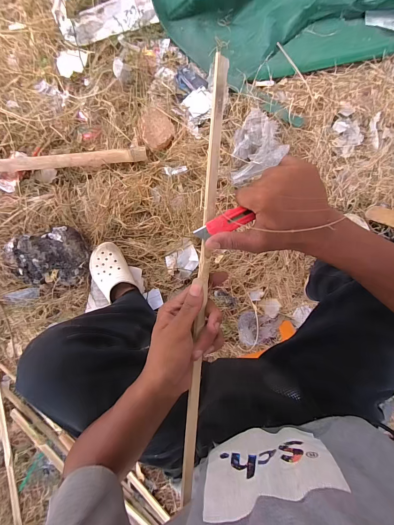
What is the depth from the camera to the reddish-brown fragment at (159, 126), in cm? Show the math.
Edge pixels: (156, 108), (156, 151)
True size across the view ≈ 12.8 cm
Apparent size = 151 - 108 = 43 px
Focal length ≈ 270 px
Distance from the camera = focal length * true size / apparent size = 270 * 12.8 / 43 = 80.4 cm
